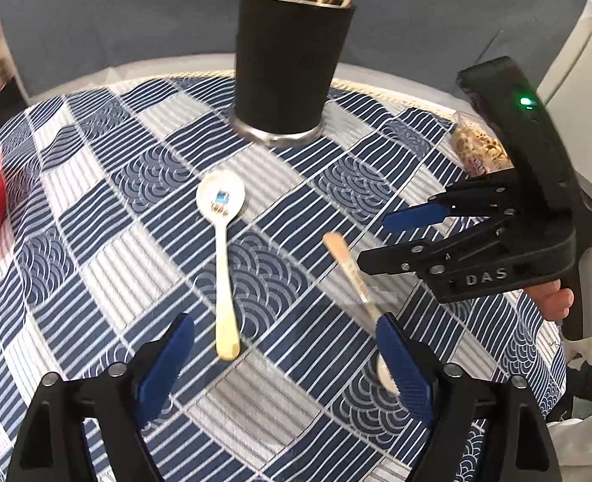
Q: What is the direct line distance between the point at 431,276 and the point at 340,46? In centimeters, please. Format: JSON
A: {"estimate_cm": 21.3}
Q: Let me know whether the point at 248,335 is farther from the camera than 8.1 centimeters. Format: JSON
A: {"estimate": true}
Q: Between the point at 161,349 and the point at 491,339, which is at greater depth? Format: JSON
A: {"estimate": "point at 491,339"}
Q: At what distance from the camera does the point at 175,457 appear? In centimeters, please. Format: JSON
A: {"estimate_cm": 13.0}
